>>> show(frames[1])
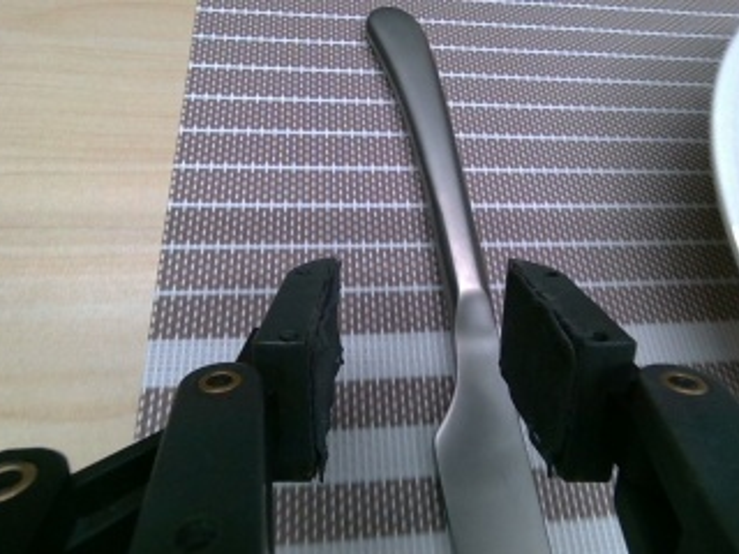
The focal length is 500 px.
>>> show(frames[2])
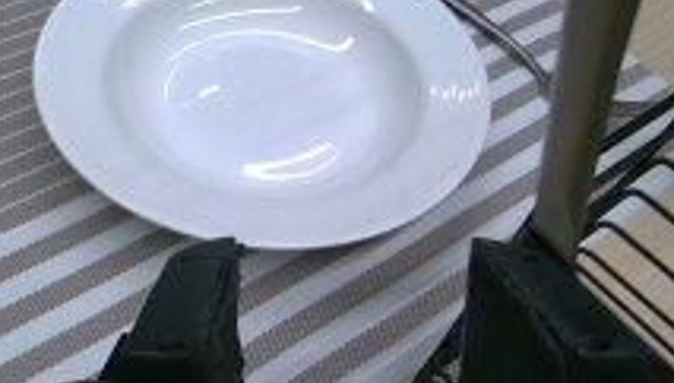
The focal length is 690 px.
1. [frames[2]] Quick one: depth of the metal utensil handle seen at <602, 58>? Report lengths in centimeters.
The metal utensil handle seen at <602, 58> appears at a camera distance of 12.0 cm.
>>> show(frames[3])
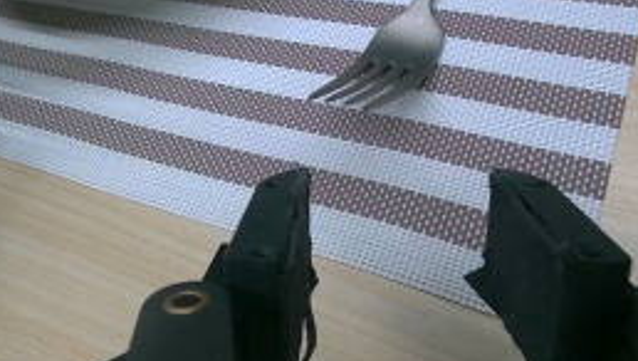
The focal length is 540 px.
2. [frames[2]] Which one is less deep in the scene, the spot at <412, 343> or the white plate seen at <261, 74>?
Between the spot at <412, 343> and the white plate seen at <261, 74>, the one that comes first in depth is the spot at <412, 343>.
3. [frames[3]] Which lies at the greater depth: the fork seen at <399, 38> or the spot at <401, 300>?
Of the fork seen at <399, 38> and the spot at <401, 300>, the one sitting further away is the fork seen at <399, 38>.
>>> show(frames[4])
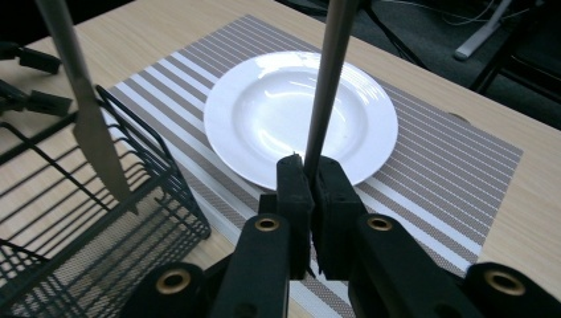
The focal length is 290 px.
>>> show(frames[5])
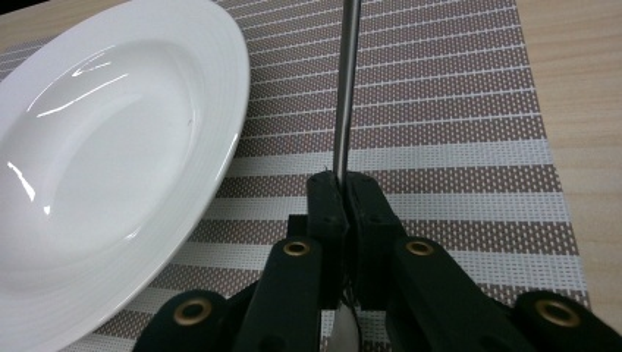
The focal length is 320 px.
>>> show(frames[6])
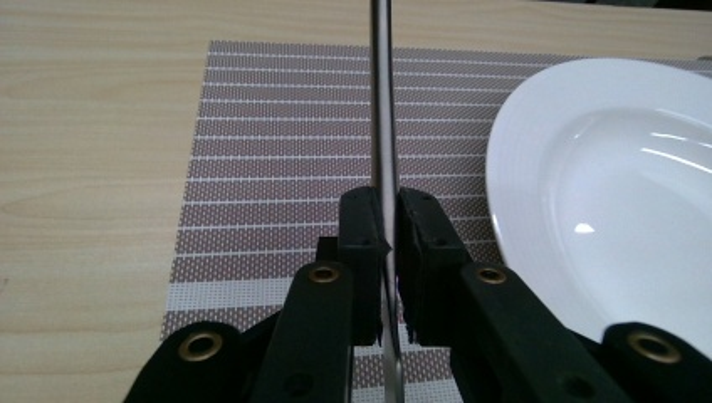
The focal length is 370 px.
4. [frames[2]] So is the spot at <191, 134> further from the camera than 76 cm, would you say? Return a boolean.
False
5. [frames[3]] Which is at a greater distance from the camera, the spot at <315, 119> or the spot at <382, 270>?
Of the spot at <315, 119> and the spot at <382, 270>, the camera is farther from the spot at <315, 119>.
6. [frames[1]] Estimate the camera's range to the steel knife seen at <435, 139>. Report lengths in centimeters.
Along the camera's viewing axis, the steel knife seen at <435, 139> is 14.9 cm out.
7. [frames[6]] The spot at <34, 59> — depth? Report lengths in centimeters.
The spot at <34, 59> lies at roughly 19.7 cm from the camera.
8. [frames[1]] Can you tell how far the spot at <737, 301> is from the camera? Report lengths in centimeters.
Relative to the camera, the spot at <737, 301> sits at a depth of 13.9 cm.
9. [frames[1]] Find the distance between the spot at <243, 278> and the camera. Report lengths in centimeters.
The spot at <243, 278> sits 12.8 cm from the camera.
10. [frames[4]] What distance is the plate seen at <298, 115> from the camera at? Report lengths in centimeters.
The picture puts the plate seen at <298, 115> at a depth of 34.9 cm.
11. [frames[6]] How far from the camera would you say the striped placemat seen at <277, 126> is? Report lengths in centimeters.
The picture puts the striped placemat seen at <277, 126> at a depth of 19.5 cm.
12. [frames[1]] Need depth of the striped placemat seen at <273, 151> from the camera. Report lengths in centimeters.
The range from the camera to the striped placemat seen at <273, 151> is 14.5 cm.
